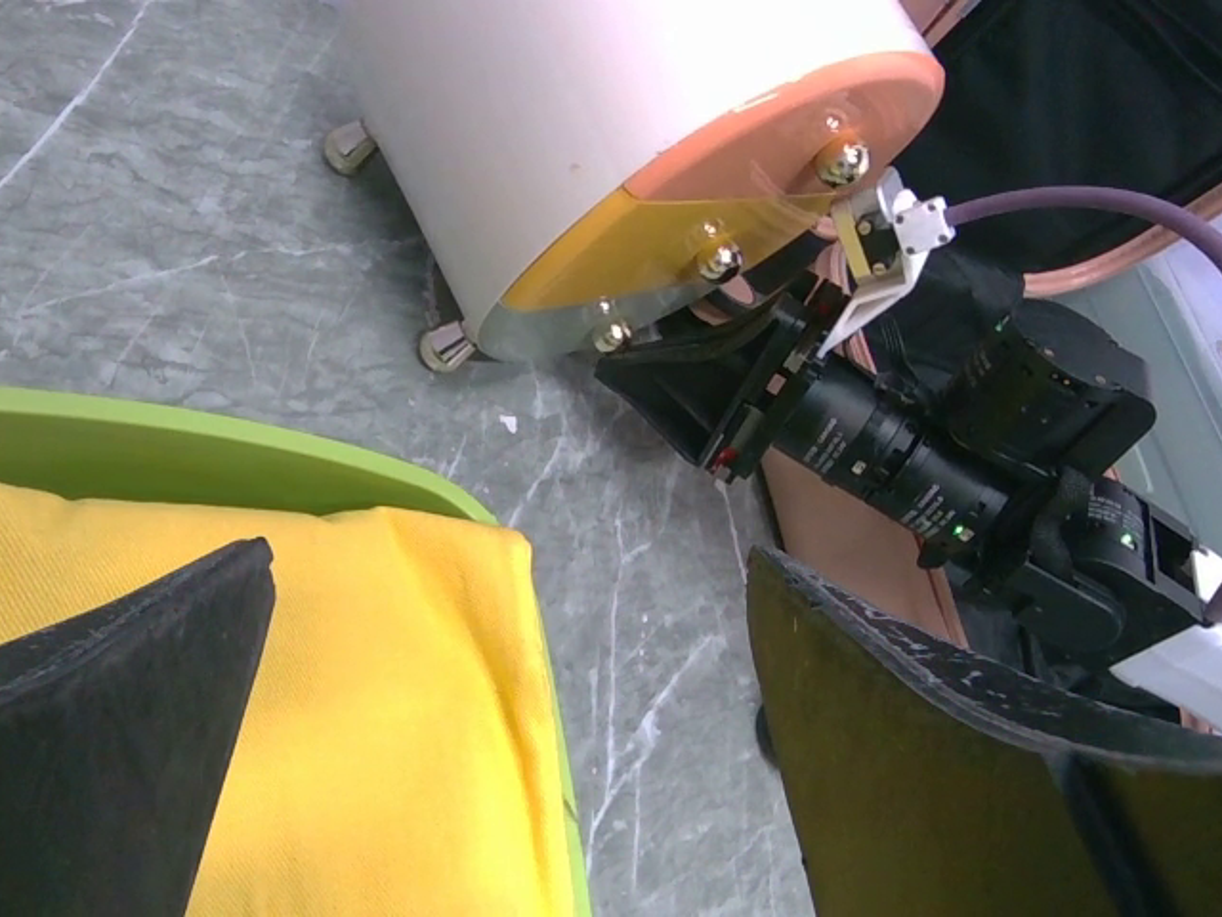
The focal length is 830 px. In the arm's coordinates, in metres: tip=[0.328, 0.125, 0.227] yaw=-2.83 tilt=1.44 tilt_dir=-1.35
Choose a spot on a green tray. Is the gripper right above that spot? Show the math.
Green tray: at (48, 440)
Spot straight below the gripper: (182, 748)
Error right in the picture: about -0.076 m
Error up in the picture: about 0.065 m
Picture right, in the arm's axes = (cos(yaw), sin(yaw)) = (cos(-2.83), sin(-2.83)) = (-0.952, -0.307)
Picture up, in the arm's axes = (-sin(yaw), cos(yaw)) = (0.307, -0.952)
Move = error right * picture right + error up * picture up = -0.076 * (-0.952, -0.307) + 0.065 * (0.307, -0.952) = (0.092, -0.039) m
Goal = tip + move = (0.328, 0.125) + (0.092, -0.039) = (0.420, 0.086) m
Length of the move = sqrt(0.092^2 + (-0.039)^2) = 0.100 m
Lined up (within 0.02 m)? 0.100 >= 0.02, so no
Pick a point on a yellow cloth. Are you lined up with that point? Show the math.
Yellow cloth: at (390, 797)
Spot straight below the gripper: (182, 748)
Error right in the picture: about 0.046 m
Error up in the picture: about -0.022 m
Picture right, in the arm's axes = (cos(yaw), sin(yaw)) = (cos(-2.83), sin(-2.83)) = (-0.952, -0.307)
Picture up, in the arm's axes = (-sin(yaw), cos(yaw)) = (0.307, -0.952)
Move = error right * picture right + error up * picture up = 0.046 * (-0.952, -0.307) + (-0.022) * (0.307, -0.952) = (-0.051, 0.007) m
Goal = tip + move = (0.328, 0.125) + (-0.051, 0.007) = (0.277, 0.132) m
Length of the move = sqrt((-0.051)^2 + 0.007^2) = 0.051 m
Lined up (within 0.02 m)? 0.051 >= 0.02, so no
